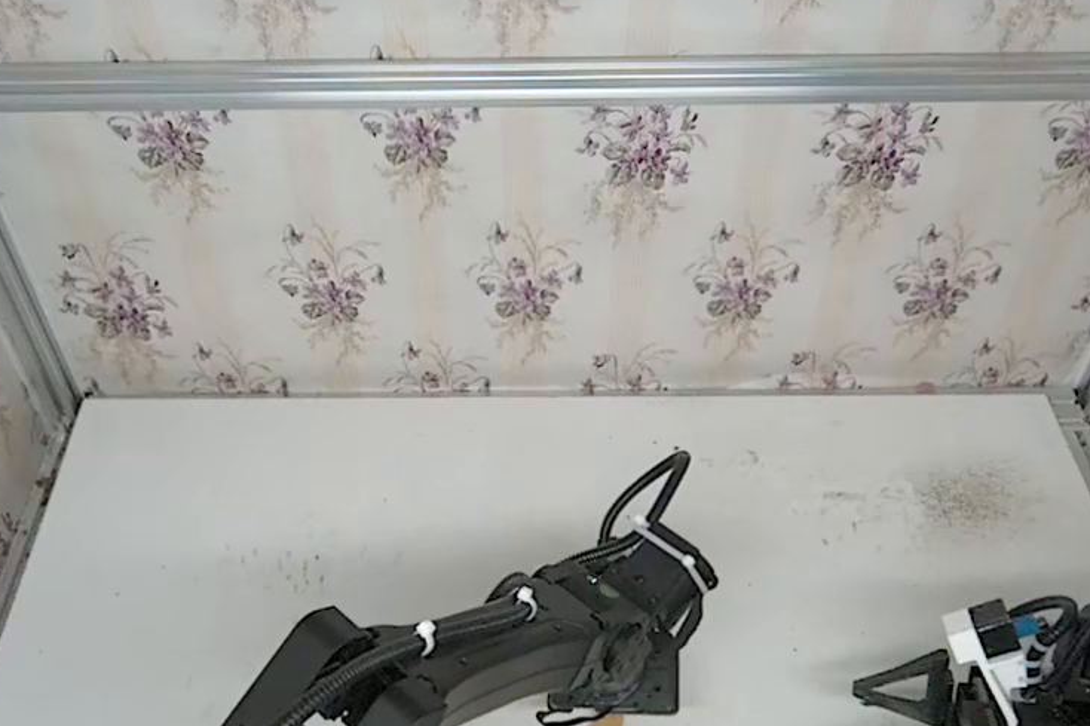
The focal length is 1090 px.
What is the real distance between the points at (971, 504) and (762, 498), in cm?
21.8
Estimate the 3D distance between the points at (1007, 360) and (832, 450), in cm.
24.7
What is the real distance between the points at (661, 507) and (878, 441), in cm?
48.7
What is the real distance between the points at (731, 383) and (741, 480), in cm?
15.2
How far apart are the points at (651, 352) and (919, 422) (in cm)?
31.5
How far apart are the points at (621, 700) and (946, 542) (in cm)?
45.1
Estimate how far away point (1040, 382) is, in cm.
128.2
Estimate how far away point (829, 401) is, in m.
1.26
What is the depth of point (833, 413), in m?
1.26
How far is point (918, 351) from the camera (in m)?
1.25
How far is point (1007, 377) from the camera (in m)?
1.28
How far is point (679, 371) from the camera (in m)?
1.25
